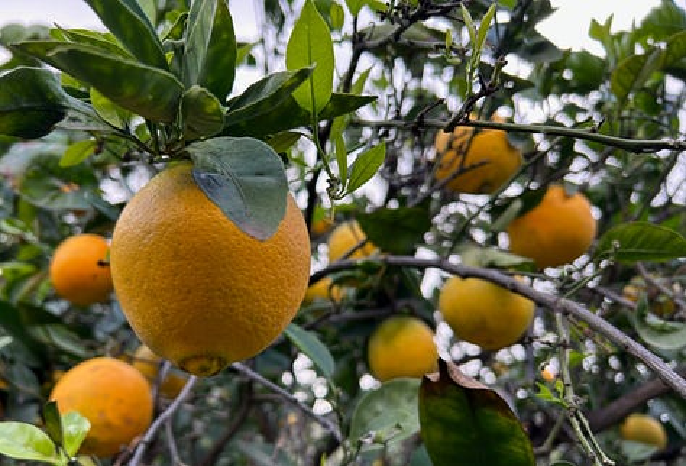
Q1. How wide must the gripper open to fit around the thin twig at pixel <288, 398> in centimetres? Leave out the unit.
A1. 0.4

Q2. How wide must the gripper open to fit around the orange at pixel <204, 275> in centimetres? Leave out the unit.
A2. 7.9

Q3. Distance of the thin twig at pixel <288, 398> from the lens in centimetres? Leave out the unit.
A3. 69.3

Q4. How much distance separates the camera from the green leaf at pixel <113, 77> in centimetres? Leave out the unit.
A4. 41.1

